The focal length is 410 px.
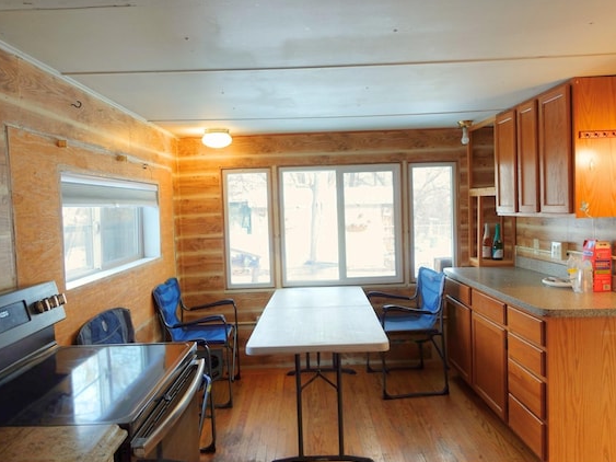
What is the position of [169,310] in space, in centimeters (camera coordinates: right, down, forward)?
(-109, 62, 322)

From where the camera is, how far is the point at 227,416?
9.58 feet

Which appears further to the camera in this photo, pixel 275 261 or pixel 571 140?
pixel 275 261

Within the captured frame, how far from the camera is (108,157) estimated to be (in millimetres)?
2428

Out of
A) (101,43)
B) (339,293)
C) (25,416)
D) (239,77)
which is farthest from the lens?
(339,293)

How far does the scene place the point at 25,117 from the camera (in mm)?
1719

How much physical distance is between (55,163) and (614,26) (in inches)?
96.0

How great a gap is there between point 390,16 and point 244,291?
9.16 ft

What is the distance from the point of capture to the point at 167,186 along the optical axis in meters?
3.48

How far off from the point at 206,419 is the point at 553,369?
7.21 feet

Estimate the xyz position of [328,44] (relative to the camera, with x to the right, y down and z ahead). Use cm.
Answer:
(8, -76, 168)

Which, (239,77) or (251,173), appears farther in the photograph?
(251,173)

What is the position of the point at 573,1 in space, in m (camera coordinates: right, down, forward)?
(0.89, -0.77, 1.39)

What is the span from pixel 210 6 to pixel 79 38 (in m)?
0.59

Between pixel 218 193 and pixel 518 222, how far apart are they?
263cm

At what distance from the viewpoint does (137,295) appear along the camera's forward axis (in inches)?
111

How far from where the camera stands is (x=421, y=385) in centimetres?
333

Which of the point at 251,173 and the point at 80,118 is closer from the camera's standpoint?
the point at 80,118

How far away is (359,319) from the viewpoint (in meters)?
2.52

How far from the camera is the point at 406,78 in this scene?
2.19 m

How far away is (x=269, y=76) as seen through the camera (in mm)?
2059

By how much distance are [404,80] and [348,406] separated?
7.35 feet

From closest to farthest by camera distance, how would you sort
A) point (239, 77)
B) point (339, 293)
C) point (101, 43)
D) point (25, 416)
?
point (25, 416), point (101, 43), point (239, 77), point (339, 293)
